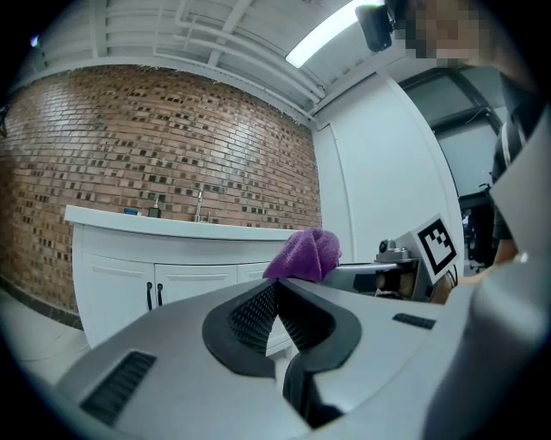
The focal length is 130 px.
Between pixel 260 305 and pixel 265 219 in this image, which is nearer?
pixel 260 305

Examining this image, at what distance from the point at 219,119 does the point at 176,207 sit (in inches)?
35.52

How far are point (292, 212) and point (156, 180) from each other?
46.61 inches

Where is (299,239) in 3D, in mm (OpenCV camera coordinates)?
(22, 21, 117)

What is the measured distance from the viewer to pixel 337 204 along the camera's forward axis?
4.686ft

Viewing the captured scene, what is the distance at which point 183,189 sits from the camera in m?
0.781

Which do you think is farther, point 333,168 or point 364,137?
point 333,168

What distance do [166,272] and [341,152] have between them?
74.34 inches

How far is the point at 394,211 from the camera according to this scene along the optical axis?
36.44 inches

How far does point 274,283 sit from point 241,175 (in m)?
1.073

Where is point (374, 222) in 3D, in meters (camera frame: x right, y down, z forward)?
(0.952, 0.057, 1.070)

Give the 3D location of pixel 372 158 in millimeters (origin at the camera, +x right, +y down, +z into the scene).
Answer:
(1013, -607, 1113)

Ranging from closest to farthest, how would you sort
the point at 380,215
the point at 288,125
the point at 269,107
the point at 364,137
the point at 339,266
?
the point at 339,266 < the point at 380,215 < the point at 364,137 < the point at 269,107 < the point at 288,125

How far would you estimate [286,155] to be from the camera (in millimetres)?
1405

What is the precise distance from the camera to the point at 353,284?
0.116m

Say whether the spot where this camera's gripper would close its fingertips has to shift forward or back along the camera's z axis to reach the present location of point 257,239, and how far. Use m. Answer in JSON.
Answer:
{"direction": "forward", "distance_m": 0.395}

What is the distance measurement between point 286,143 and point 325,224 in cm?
110.4

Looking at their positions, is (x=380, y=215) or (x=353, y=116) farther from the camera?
(x=353, y=116)

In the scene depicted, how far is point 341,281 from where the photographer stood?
0.120 m

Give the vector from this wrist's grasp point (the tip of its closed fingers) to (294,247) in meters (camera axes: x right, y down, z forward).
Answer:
(0.009, -0.026, 0.004)

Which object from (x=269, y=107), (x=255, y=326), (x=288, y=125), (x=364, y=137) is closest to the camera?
(x=255, y=326)

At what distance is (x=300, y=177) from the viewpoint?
4.844 feet

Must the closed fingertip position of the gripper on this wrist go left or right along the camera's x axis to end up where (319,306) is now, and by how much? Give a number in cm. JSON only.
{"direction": "right", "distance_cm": 1.7}

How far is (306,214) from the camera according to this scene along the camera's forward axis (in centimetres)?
143.5

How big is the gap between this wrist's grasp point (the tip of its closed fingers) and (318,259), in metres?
0.033

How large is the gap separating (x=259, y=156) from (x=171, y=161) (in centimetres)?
76.0

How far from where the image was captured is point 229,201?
3.163ft
